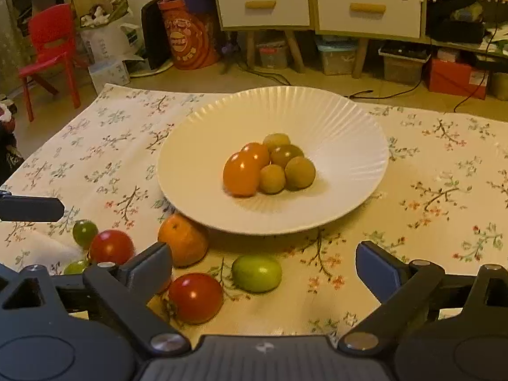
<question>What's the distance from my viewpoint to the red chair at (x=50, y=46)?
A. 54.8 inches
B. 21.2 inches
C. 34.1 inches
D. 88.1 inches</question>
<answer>A.</answer>
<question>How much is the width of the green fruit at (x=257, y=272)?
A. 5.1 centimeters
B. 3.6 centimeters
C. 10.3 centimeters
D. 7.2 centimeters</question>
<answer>B.</answer>
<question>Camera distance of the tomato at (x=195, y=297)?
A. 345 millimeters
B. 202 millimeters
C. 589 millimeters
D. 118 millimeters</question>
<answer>B.</answer>
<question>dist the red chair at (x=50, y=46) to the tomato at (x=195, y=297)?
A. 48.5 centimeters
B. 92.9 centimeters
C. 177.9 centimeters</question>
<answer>C.</answer>
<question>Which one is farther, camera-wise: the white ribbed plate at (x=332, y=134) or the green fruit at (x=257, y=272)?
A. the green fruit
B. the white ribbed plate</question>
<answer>B.</answer>
